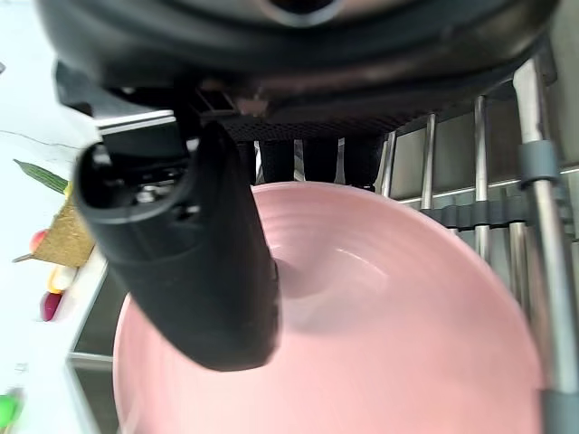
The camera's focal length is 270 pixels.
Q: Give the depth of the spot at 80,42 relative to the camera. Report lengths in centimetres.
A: It's about 4.0 centimetres away.
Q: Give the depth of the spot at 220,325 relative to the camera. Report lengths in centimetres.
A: Its depth is about 6.3 centimetres.
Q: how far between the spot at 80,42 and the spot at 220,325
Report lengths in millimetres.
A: Approximately 57 millimetres.
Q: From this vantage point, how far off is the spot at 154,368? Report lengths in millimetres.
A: Approximately 152 millimetres.
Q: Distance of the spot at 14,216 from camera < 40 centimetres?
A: No.
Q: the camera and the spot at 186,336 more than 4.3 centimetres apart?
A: Yes.
